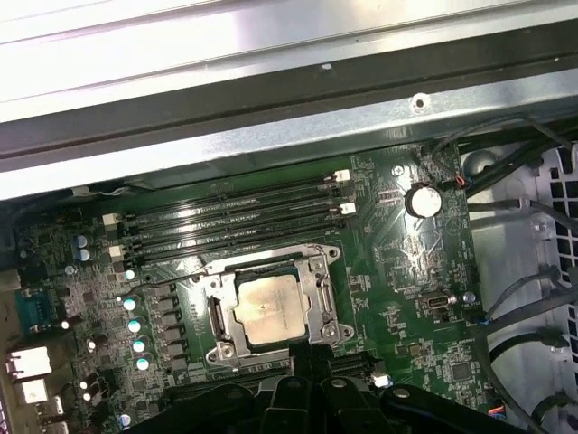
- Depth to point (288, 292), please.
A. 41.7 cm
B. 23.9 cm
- B. 23.9 cm
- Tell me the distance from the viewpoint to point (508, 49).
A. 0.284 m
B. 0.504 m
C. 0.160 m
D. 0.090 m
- D. 0.090 m
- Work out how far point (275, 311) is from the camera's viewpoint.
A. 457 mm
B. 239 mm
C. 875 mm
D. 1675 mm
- B. 239 mm
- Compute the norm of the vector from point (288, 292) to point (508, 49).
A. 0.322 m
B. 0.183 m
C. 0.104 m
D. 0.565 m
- B. 0.183 m
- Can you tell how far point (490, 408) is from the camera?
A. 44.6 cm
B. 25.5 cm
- B. 25.5 cm
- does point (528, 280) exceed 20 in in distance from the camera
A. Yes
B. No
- B. No
